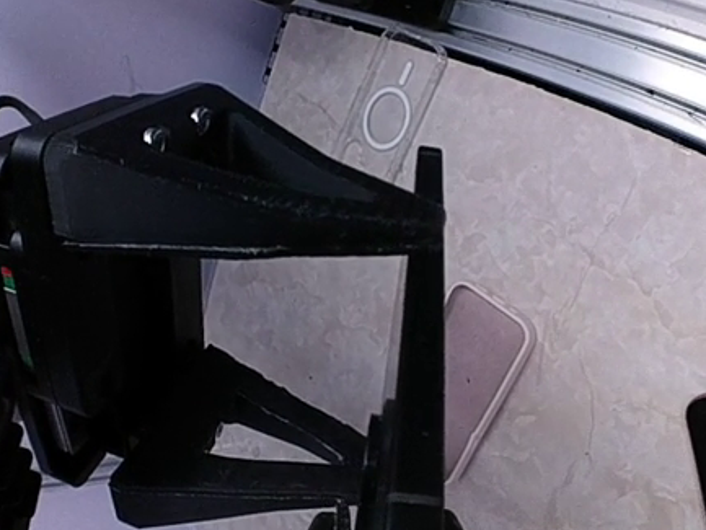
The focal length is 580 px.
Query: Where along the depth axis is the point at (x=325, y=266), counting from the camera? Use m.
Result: about 0.540 m
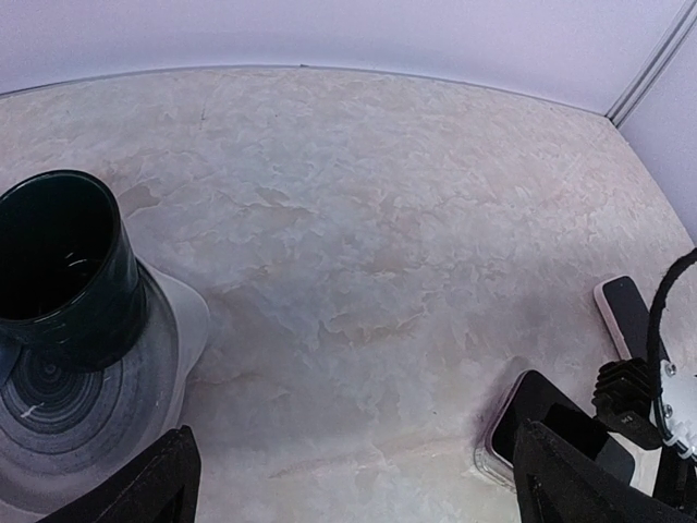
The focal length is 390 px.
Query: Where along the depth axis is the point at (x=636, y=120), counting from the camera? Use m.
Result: about 0.609 m
